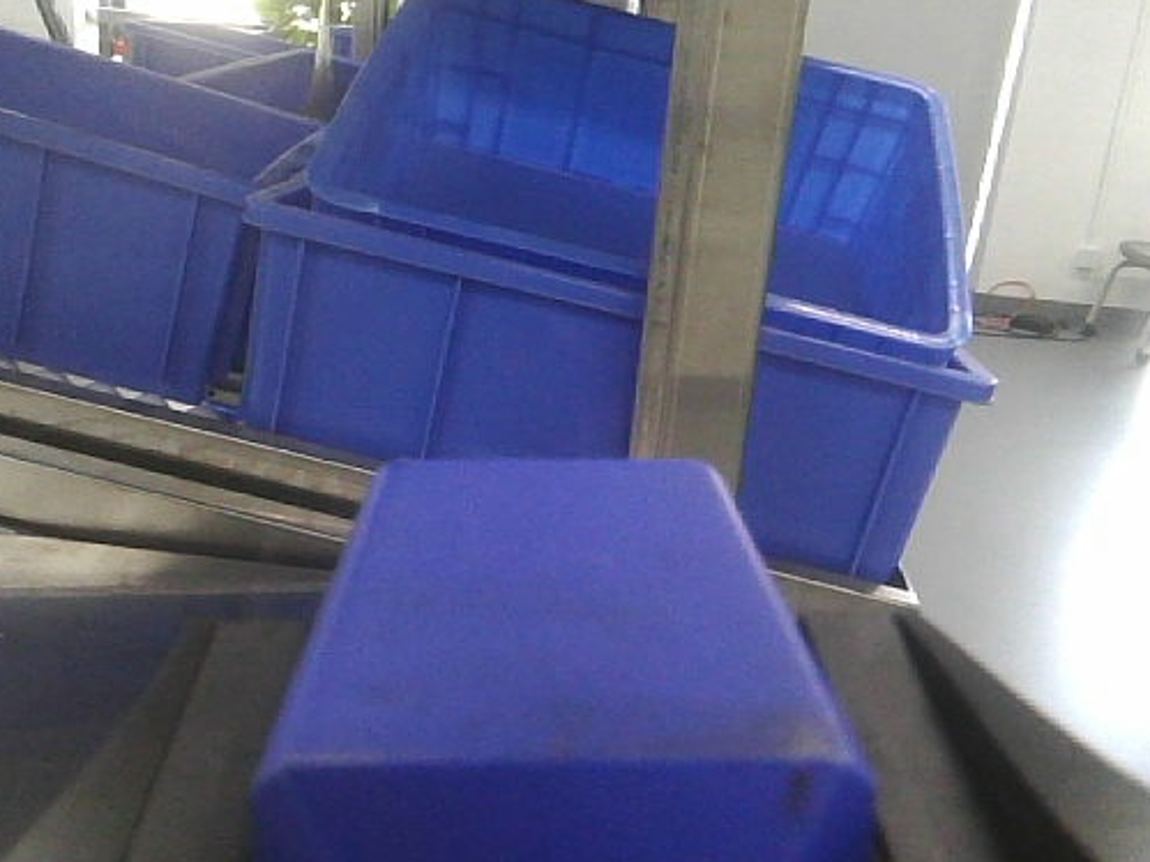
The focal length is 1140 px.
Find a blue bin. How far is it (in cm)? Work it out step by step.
Pixel: (563, 750)
Opposite edges: (280, 717), (842, 717)
Size in pixels = 842 - 280 = 562 px
True size ≈ 3.8 cm
Distance from the camera = focal length * true size / size in pixels = 1140 * 3.8 / 562 = 7.7 cm
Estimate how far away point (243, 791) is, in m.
0.083
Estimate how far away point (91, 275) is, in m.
0.743
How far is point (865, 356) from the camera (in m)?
0.702
